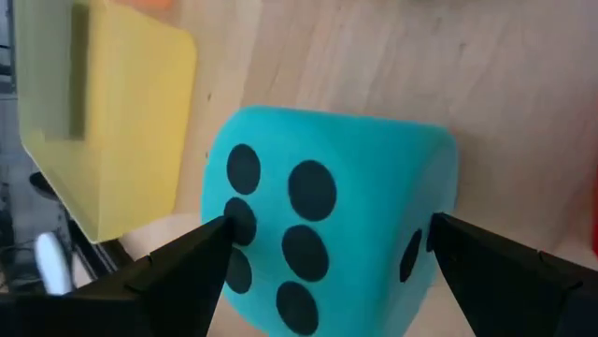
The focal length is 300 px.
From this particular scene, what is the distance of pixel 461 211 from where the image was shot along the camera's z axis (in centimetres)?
13.7

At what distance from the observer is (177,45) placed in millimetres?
222

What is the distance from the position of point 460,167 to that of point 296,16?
125 millimetres

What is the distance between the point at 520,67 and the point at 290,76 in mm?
119

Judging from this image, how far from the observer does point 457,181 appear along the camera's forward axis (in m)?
0.131

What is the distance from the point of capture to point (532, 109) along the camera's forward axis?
0.116m

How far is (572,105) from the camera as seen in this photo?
4.27 inches

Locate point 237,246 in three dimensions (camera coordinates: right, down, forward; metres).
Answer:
(-0.023, 0.027, 0.108)

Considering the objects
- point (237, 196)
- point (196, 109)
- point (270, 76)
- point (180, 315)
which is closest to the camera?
point (180, 315)

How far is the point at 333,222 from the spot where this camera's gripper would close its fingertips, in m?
0.027

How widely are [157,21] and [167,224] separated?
195 mm

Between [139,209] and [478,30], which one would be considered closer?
[478,30]

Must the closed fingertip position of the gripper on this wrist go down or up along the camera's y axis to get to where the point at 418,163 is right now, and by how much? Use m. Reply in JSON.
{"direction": "up", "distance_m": 0.021}

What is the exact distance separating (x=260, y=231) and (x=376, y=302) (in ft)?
0.136

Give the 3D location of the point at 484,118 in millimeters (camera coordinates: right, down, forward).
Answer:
(77, -22, 126)

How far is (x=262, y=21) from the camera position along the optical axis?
19.7cm

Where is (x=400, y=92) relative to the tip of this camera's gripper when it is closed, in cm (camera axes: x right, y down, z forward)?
(3.8, -5.8, 3.7)

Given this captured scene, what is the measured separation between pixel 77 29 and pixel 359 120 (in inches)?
16.46

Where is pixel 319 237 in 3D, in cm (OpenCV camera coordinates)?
(0.5, 1.9, 8.6)

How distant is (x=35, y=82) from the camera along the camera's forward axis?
0.350 m

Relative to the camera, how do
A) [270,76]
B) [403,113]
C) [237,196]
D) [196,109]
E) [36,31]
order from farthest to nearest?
[36,31] → [196,109] → [270,76] → [403,113] → [237,196]

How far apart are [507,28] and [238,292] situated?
0.144 metres

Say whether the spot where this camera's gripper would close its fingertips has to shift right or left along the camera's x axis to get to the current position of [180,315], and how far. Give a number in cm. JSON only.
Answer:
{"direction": "left", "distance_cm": 3.9}

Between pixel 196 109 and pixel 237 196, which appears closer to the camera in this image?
pixel 237 196

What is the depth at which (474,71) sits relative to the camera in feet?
0.414

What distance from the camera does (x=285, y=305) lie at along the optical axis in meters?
0.100
